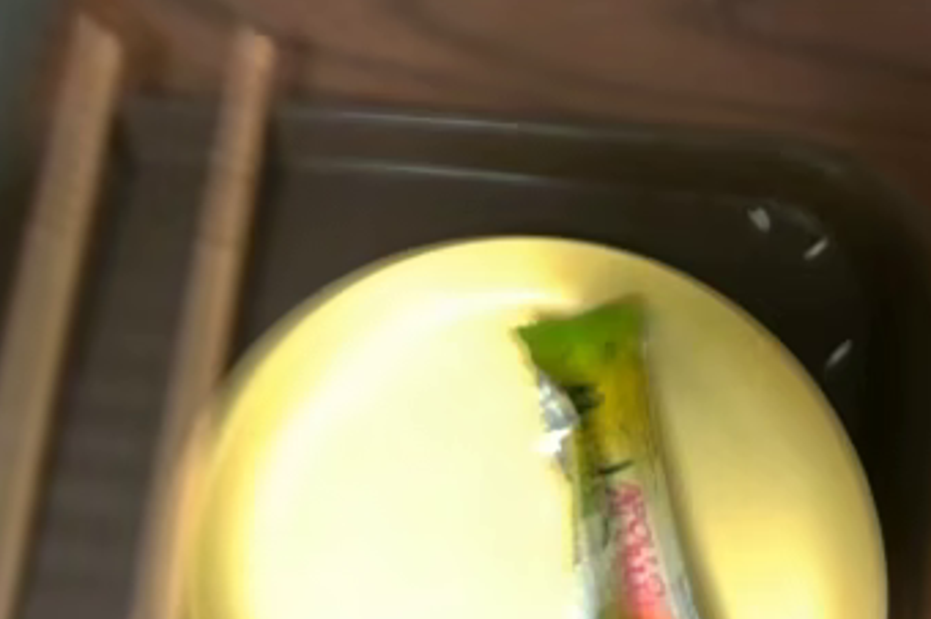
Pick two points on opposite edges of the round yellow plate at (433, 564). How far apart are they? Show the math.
True size ≈ 18.7 cm
Endpoints: (193, 564), (880, 564)
Size in the image = 880 − 193 = 687 px
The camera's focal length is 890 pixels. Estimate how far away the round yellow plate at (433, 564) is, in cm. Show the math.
Depth = focal length × true size ÷ size in the image = 890 × 18.7 ÷ 687 = 24.2 cm
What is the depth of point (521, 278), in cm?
26.1
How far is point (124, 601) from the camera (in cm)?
27.3
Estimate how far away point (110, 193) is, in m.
0.310
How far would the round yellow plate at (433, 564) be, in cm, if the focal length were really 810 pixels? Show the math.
Depth = focal length × true size ÷ size in the image = 810 × 18.7 ÷ 687 = 22.0 cm
